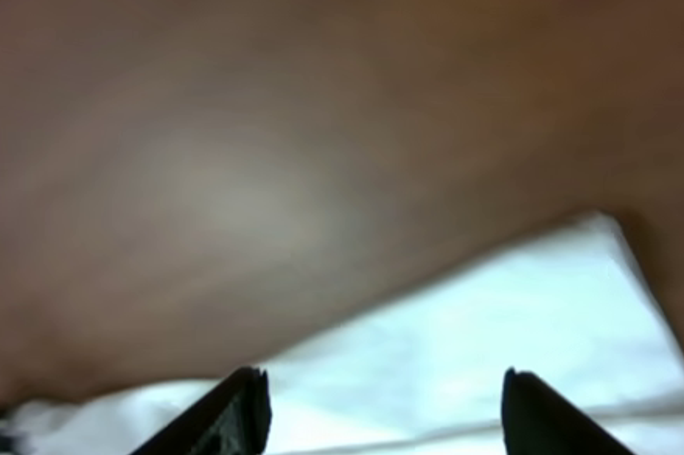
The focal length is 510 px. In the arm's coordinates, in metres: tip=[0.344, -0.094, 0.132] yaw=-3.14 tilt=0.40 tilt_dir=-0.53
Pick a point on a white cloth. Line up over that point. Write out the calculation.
White cloth: pixel (515, 350)
Spot straight below the gripper: (499, 216)
Gap right in the picture: about 0.011 m
Gap up in the picture: about -0.064 m
Picture right, in the arm's axes = (cos(yaw), sin(yaw)) = (cos(-3.14), sin(-3.14)) = (-1.000, -0.002)
Picture up, in the arm's axes = (-sin(yaw), cos(yaw)) = (0.002, -1.000)
Move = gap right * picture right + gap up * picture up = 0.011 * (-1.000, -0.002) + (-0.064) * (0.002, -1.000) = (-0.011, 0.064) m
Target = tip + move = (0.344, -0.094) + (-0.011, 0.064) = (0.333, -0.030) m
Length of the move = sqrt((-0.011)^2 + 0.064^2) = 0.065 m
Lined up before the move (within 0.02 m)? 0.065 >= 0.02, so no
